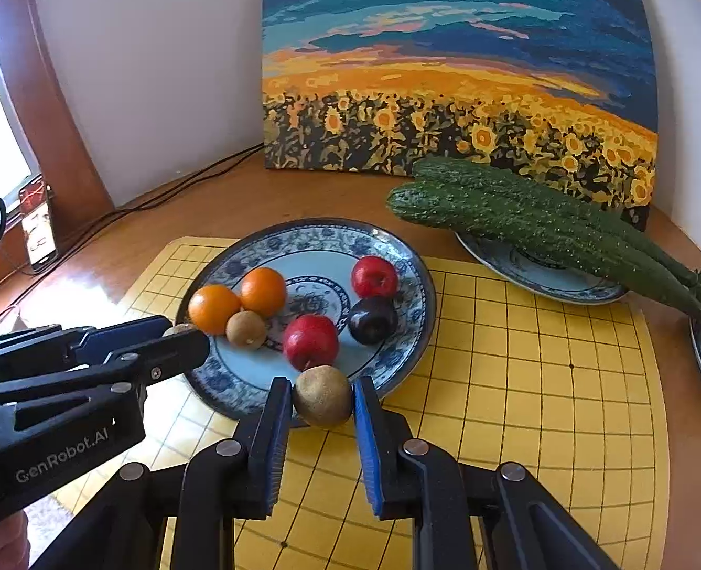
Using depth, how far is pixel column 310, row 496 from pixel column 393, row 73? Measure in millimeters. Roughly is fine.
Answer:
381 millimetres
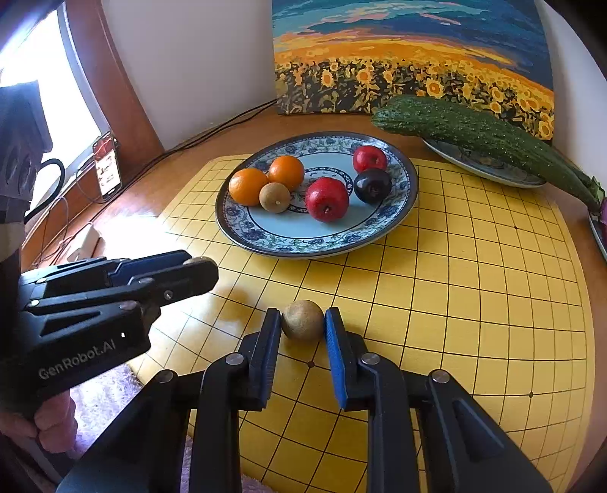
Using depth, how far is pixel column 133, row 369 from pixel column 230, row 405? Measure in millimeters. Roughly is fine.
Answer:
139 millimetres
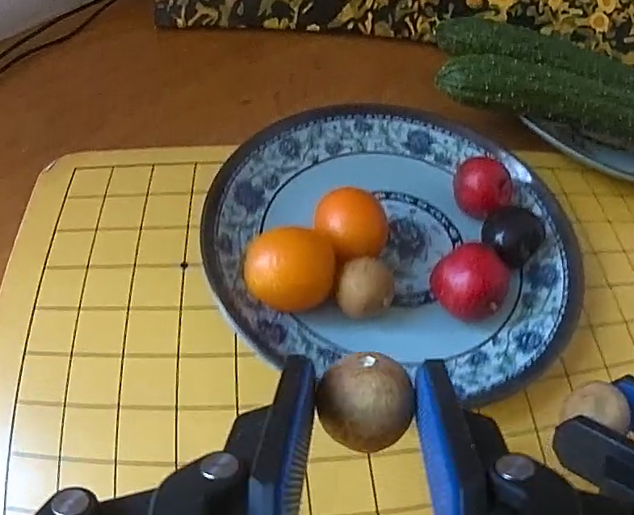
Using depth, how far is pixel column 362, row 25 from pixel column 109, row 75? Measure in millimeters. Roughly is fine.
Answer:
195 millimetres
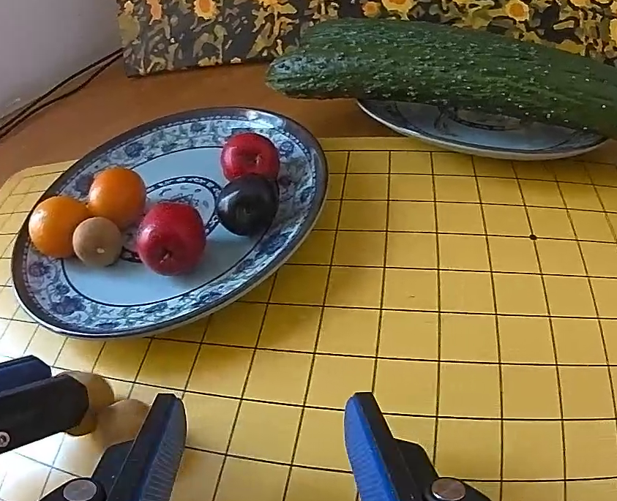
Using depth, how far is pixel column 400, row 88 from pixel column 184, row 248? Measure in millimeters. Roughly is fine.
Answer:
142 millimetres
